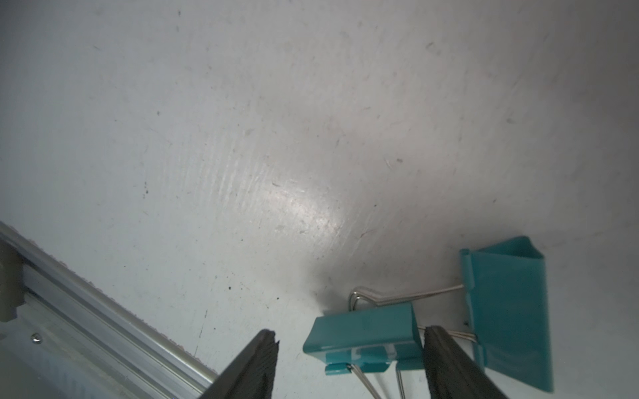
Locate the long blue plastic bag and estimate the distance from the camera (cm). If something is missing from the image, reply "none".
none
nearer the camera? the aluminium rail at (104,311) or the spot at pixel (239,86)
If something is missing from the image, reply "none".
The spot at pixel (239,86).
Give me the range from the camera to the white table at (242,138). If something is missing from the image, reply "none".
That's 10.5 cm.
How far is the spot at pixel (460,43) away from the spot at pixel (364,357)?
approx 11.7 cm
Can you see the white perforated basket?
No.
